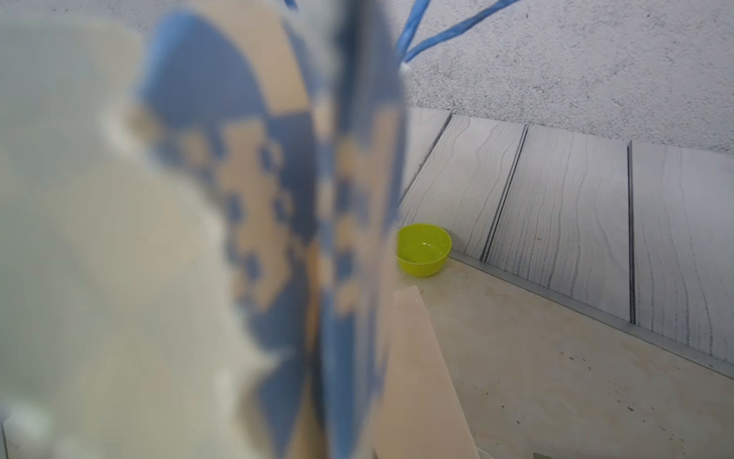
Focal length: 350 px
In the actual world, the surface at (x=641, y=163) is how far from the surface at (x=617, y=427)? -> about 11.6 in
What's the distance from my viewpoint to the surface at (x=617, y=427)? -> about 16.4 in
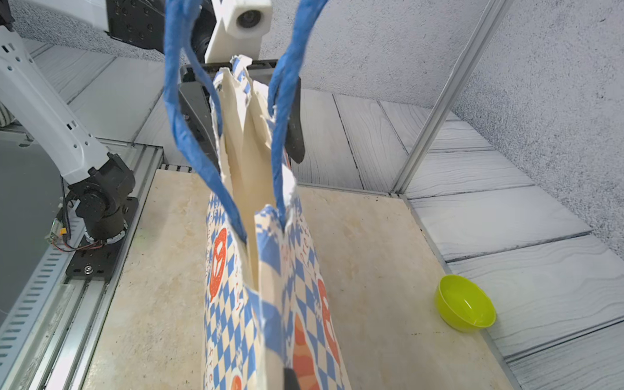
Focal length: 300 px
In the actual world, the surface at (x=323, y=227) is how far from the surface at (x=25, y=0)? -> about 23.3 in
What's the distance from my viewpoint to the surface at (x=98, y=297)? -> about 17.1 in
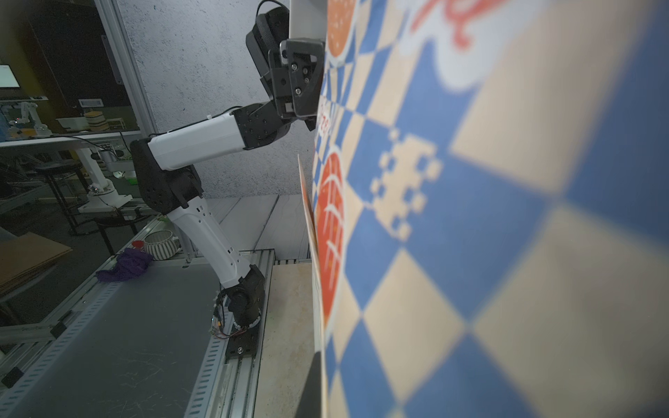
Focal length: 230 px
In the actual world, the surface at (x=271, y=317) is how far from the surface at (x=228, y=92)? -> about 22.4 in
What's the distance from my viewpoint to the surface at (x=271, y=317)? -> about 24.6 in
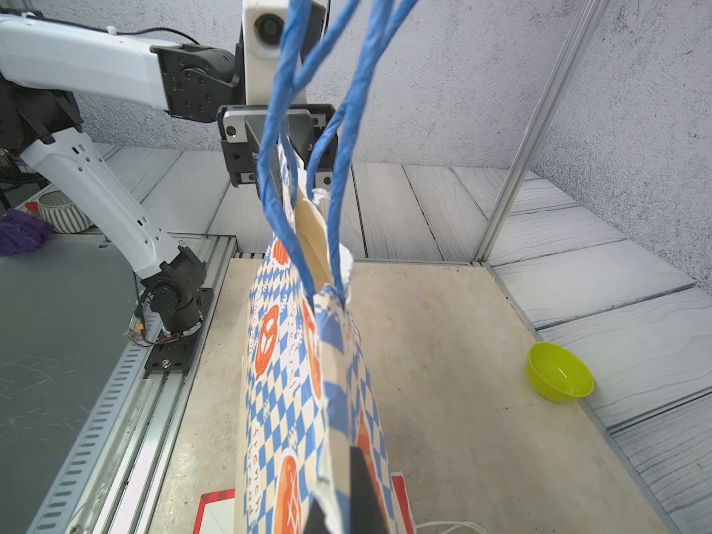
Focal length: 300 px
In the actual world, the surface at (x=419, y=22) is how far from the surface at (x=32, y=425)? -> about 34.2 in
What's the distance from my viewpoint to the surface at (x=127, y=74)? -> about 11.5 in
